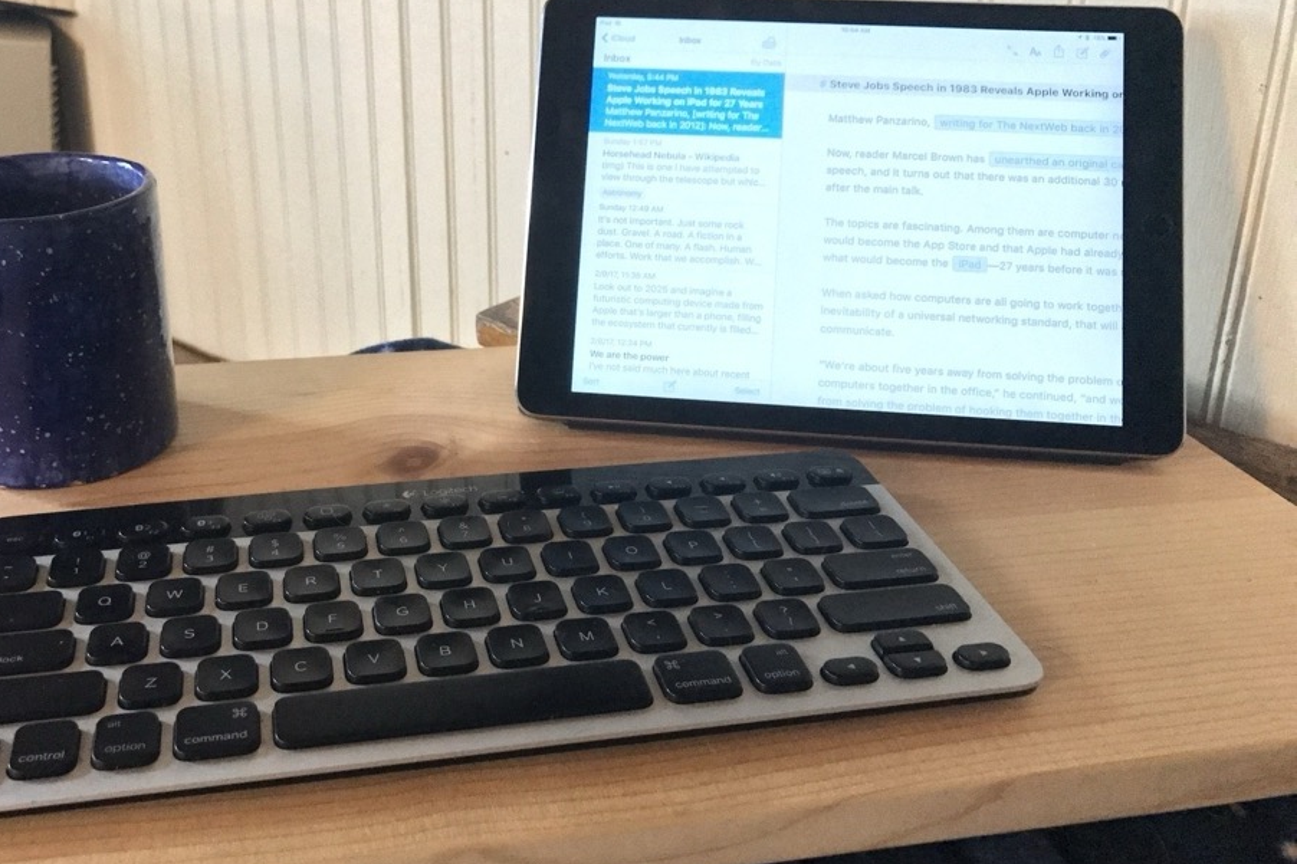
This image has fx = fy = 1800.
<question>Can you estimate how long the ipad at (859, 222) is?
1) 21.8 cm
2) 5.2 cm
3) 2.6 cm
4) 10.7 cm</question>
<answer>1</answer>
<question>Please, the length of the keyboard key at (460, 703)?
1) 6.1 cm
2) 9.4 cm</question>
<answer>2</answer>
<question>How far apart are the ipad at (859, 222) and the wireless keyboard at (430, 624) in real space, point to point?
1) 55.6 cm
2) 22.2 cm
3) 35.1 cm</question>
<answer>2</answer>
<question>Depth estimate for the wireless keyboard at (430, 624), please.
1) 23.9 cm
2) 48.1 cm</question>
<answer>2</answer>
